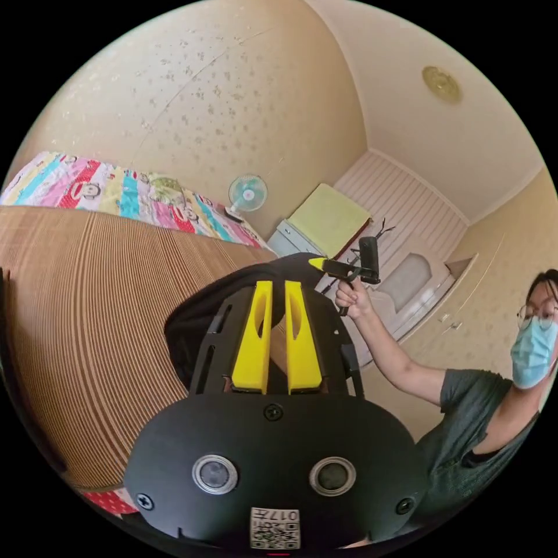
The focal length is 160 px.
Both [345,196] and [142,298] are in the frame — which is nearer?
[142,298]

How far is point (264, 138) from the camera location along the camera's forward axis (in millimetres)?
1329

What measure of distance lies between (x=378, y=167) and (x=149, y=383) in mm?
3785

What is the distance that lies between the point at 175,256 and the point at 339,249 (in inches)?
87.95

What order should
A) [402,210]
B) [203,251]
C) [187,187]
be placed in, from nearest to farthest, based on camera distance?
[203,251] < [187,187] < [402,210]

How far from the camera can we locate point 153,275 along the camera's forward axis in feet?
1.499

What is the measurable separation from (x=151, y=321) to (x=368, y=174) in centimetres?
351.7

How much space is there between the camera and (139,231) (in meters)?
0.526

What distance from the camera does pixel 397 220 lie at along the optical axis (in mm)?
2208

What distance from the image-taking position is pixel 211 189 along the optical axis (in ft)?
4.783

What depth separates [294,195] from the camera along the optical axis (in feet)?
7.658

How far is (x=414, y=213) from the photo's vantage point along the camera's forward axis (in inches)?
81.63

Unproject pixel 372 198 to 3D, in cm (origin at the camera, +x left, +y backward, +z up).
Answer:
(-159.5, -236.1, 148.3)

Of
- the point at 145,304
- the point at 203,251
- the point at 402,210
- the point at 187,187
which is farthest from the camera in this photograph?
the point at 402,210

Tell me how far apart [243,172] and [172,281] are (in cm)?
159.8

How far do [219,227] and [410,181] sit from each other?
3.283 m

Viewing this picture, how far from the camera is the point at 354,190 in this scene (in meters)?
2.473

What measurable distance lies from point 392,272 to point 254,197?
7.691ft

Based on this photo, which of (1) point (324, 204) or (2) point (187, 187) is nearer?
(2) point (187, 187)

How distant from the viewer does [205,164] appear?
3.955 feet

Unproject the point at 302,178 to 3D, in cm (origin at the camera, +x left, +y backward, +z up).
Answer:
(-32.8, -213.2, 157.0)

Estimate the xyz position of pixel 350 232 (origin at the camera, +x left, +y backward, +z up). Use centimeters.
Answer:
(-106.3, -228.0, 77.4)

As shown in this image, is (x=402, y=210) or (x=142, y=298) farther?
(x=402, y=210)
